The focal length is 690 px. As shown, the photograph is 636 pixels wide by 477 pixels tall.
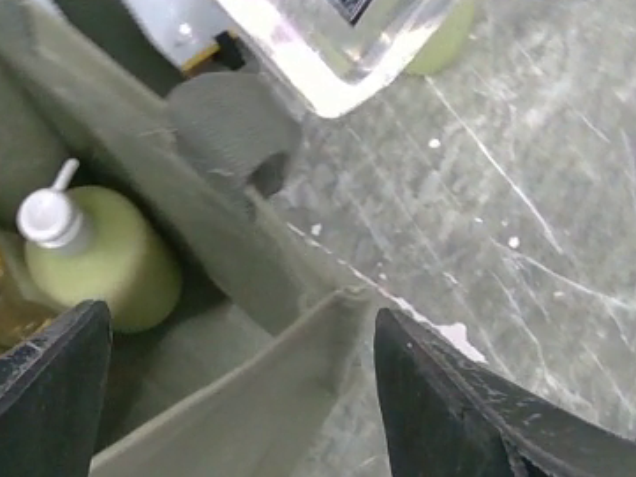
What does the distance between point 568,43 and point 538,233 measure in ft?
0.52

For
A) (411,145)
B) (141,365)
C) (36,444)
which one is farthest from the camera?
(411,145)

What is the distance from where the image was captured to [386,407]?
0.462 ft

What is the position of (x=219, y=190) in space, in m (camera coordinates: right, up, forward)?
(-0.033, 0.016, 0.229)

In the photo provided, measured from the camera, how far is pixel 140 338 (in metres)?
0.50

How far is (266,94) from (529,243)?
1.066 ft

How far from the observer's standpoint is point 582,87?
54.6 cm

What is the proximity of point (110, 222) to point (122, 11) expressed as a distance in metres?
0.15

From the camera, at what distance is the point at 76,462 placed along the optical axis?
0.401 ft

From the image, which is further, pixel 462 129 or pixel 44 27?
pixel 462 129

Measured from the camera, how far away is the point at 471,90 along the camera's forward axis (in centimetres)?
54.9

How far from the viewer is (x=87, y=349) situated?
0.13 m

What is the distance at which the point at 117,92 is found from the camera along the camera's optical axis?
24.2 cm

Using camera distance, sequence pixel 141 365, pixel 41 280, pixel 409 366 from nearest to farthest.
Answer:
1. pixel 409 366
2. pixel 41 280
3. pixel 141 365

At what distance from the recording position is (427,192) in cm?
52.6

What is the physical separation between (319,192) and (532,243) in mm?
158

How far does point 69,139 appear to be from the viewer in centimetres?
42.9

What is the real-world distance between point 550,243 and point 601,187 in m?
0.06

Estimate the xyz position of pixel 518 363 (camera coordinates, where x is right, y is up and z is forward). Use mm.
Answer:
(136, -85, 487)

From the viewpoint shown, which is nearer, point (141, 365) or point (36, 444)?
point (36, 444)

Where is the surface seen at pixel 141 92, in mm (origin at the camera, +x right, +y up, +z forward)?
(-59, 49, 226)

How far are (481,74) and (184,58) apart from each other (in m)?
0.23

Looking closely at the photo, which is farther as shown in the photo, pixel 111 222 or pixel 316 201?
pixel 316 201
